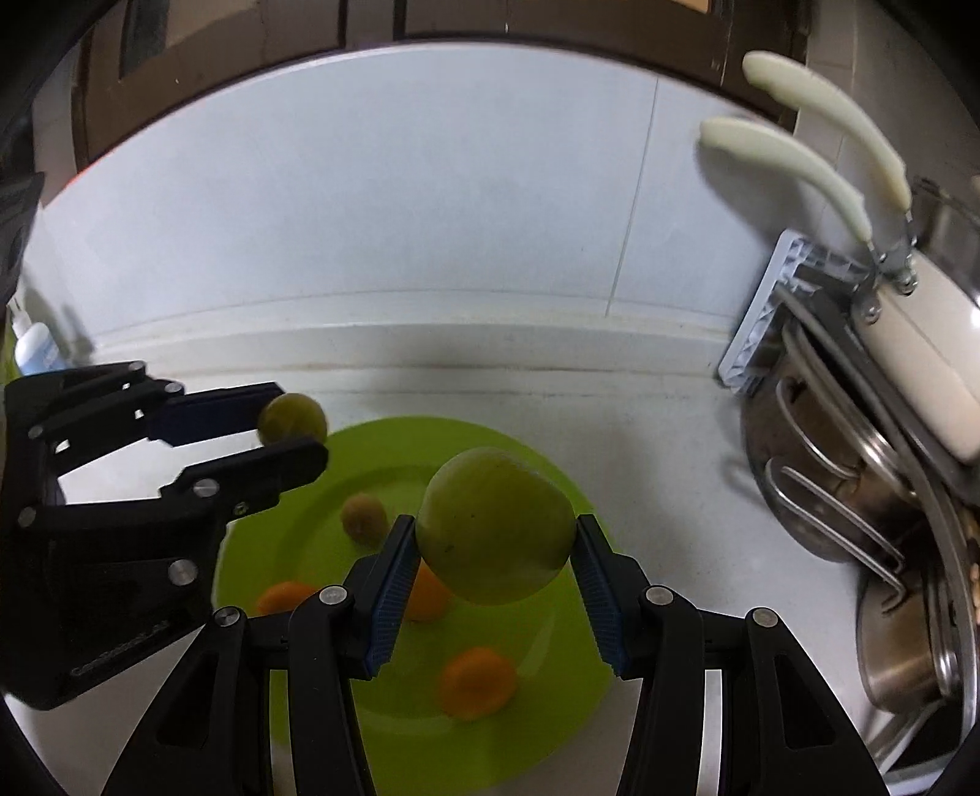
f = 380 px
Query: Find which of the green plate at (367, 446) and the small brown fruit at (364, 517) lies farther from the camera.
Result: The green plate
Query: From this vantage point, how far off is the large green fruit at (498, 532), in cm?
Result: 9.5 centimeters
Query: Quick check: width of the large green fruit at (498, 532), in cm?
Result: 4.7 centimeters
